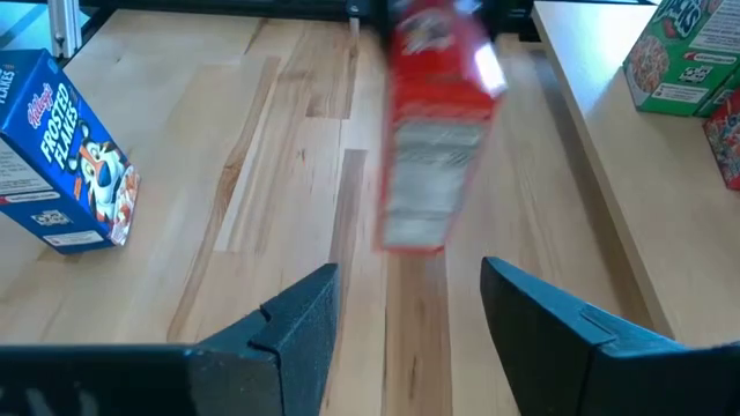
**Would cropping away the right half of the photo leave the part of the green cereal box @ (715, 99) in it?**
no

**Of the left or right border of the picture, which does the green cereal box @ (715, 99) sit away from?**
left

